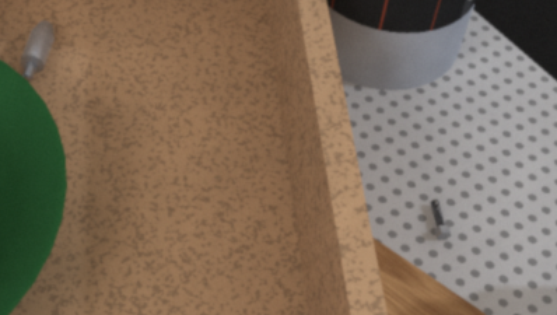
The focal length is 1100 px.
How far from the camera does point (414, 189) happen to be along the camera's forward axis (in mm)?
525

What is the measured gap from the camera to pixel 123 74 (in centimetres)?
54.9

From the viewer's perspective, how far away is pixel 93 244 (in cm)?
48.0

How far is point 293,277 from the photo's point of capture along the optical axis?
0.481 meters

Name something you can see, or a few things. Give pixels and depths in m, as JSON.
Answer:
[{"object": "plug", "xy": [37, 49], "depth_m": 0.537}]

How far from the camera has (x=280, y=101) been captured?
0.542 meters

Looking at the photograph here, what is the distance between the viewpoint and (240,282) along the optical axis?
18.74 inches
